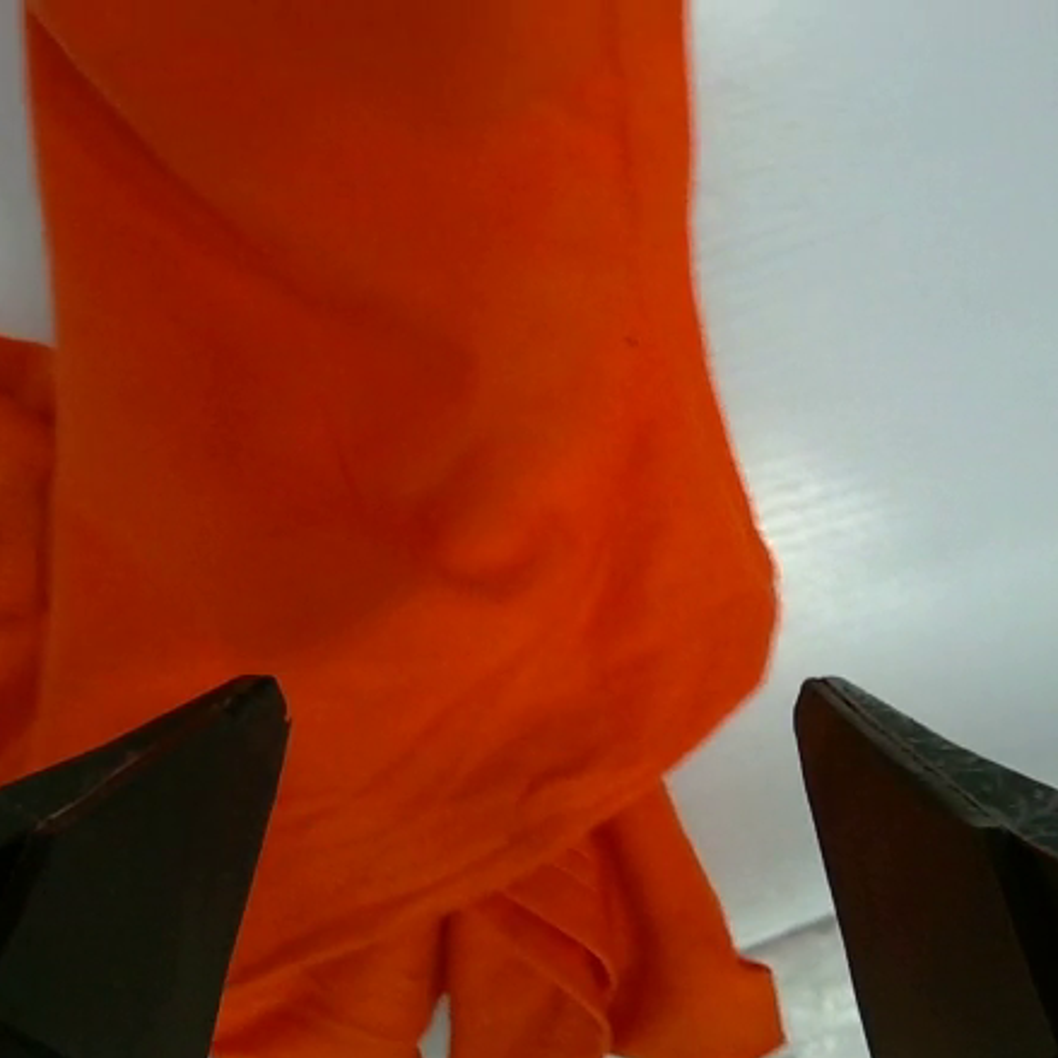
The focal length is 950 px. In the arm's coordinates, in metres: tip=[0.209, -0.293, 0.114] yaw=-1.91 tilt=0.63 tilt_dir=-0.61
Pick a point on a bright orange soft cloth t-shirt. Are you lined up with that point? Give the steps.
Bright orange soft cloth t-shirt: at (365, 432)
Where the gripper would land if lowered straight down: (487, 579)
Error right in the image ≈ -0.026 m
Error up in the image ≈ 0.033 m
Image right, in the arm's axes = (cos(yaw), sin(yaw)) = (cos(-1.91), sin(-1.91)) = (-0.333, -0.943)
Image up, in the arm's axes = (-sin(yaw), cos(yaw)) = (0.943, -0.333)
Move = error right · image right + error up · image up = -0.026 · (-0.333, -0.943) + 0.033 · (0.943, -0.333) = (0.040, 0.014) m
Goal = tip + move = (0.209, -0.293) + (0.040, 0.014) = (0.249, -0.279) m
Length of the move = √(0.040² + 0.014²) = 0.042 m
Lined up (within 0.02 m)? 0.042 ≥ 0.02, so no
